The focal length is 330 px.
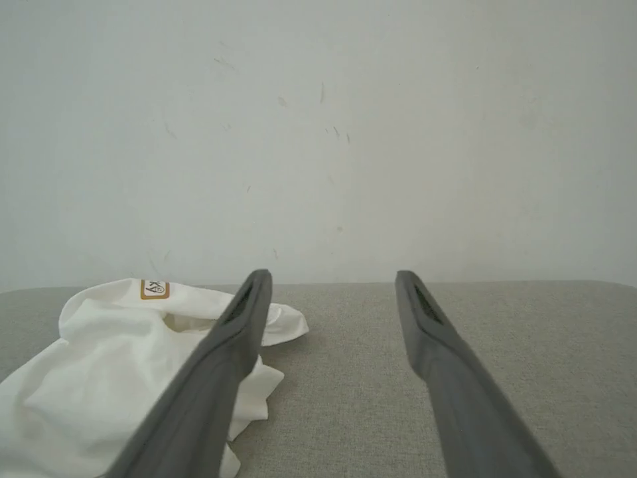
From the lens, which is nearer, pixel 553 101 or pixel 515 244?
pixel 553 101

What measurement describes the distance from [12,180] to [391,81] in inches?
29.63

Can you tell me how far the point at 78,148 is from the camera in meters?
0.605

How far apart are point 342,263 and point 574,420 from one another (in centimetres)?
41.2

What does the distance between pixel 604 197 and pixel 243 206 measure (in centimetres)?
58.5

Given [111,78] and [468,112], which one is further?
[111,78]

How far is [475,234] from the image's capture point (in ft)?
1.754

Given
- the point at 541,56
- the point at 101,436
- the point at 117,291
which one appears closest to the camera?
the point at 101,436

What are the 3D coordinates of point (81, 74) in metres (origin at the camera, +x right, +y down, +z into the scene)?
(-0.394, -0.274, 0.547)

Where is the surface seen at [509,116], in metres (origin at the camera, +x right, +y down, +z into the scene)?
(0.275, -0.176, 0.454)

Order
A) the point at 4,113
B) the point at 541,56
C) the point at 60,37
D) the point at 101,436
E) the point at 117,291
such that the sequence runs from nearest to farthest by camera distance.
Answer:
the point at 101,436
the point at 117,291
the point at 541,56
the point at 60,37
the point at 4,113

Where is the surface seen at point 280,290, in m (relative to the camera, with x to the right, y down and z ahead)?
(-0.055, 0.074, 0.475)

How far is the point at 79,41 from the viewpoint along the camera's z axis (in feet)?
1.725

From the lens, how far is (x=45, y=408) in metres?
0.198

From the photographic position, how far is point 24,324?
0.440m

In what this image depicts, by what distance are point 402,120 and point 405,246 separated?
210 mm

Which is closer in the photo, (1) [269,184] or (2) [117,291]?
(2) [117,291]

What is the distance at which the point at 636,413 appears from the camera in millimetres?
231

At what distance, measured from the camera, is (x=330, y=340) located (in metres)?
0.344

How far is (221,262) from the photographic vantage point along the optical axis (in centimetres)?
65.2

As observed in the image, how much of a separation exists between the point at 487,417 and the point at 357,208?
19.83 inches

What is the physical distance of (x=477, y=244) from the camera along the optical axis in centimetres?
54.2

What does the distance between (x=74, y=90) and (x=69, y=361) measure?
0.539m
